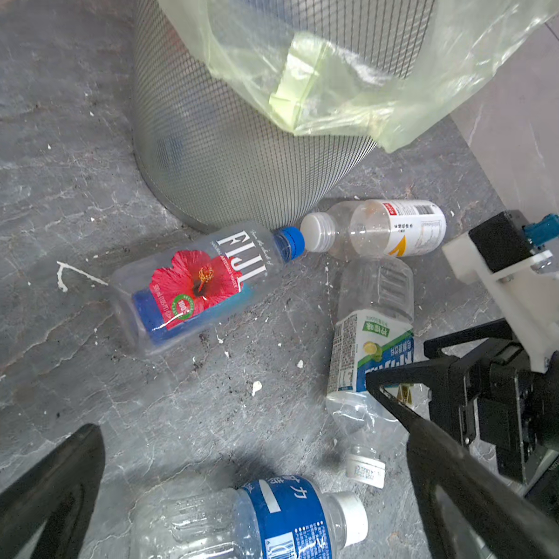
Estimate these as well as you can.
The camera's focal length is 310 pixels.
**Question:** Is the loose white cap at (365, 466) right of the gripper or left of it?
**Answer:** Right

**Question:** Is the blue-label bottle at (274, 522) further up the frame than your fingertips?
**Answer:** No

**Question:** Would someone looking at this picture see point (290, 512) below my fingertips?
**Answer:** Yes

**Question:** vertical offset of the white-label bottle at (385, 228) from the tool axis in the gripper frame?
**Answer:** Down by 3.1 centimeters

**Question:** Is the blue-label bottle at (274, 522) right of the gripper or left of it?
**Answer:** Right

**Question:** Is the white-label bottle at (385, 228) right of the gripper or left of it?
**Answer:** Right

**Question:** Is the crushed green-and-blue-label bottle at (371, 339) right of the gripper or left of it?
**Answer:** Right

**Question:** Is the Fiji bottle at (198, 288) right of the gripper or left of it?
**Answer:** Left

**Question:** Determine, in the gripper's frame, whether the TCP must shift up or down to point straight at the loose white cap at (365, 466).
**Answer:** Down

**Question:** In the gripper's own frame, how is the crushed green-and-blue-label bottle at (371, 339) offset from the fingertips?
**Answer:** Right by 10.3 centimeters; down by 9.2 centimeters; forward by 16.1 centimeters

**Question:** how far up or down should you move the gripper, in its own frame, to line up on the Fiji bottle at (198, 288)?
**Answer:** Down by 2.6 centimeters

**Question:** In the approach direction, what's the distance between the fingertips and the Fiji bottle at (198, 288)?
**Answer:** 13.3 centimeters

